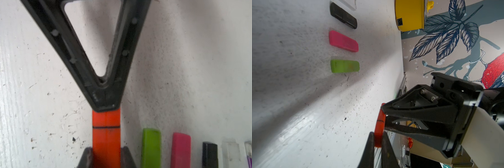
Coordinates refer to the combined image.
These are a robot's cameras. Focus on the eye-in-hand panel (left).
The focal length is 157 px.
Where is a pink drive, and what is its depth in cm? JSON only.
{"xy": [180, 164], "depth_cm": 16.8}
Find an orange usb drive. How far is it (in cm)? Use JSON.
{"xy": [106, 138], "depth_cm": 9.3}
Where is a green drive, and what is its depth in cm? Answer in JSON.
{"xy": [151, 160], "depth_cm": 16.3}
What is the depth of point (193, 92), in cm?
19.8
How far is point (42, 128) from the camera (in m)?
0.156
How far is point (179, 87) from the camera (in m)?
0.196
